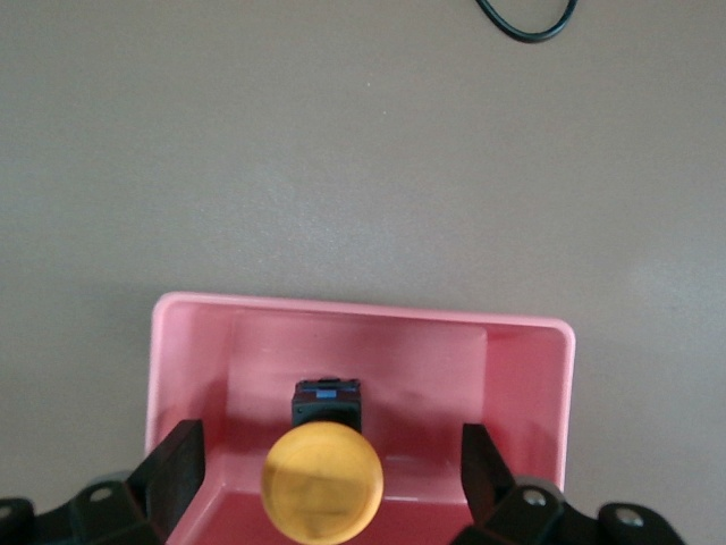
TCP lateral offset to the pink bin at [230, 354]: Left by 5 centimeters
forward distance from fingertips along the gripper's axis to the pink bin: 5 centimeters
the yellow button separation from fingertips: 3 centimeters
